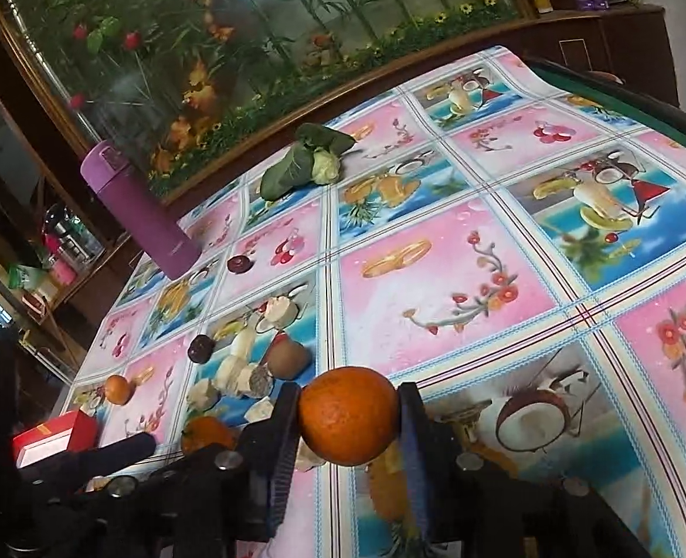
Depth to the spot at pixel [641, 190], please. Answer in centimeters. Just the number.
18.1
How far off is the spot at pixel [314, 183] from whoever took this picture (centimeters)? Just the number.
46.9
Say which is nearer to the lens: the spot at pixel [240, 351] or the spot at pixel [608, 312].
spot at pixel [608, 312]
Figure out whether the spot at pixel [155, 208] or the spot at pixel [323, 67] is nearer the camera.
spot at pixel [155, 208]
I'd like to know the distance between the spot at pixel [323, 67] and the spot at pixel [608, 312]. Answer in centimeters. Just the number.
128.6
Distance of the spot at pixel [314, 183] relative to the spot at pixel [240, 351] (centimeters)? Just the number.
27.1
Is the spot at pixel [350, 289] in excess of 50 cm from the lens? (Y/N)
N
